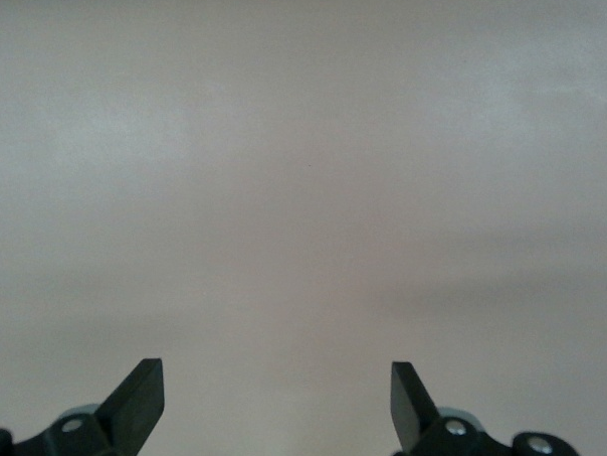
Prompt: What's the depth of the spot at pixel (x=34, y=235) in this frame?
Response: Approximately 555 millimeters

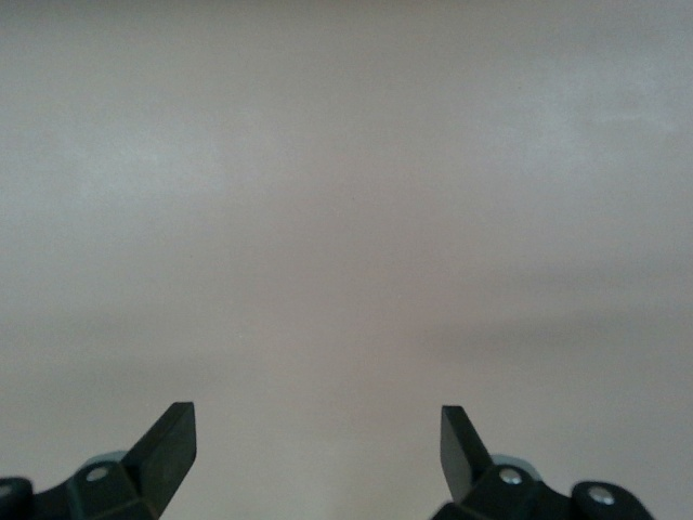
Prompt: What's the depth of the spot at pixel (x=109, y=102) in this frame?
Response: Approximately 518 millimeters

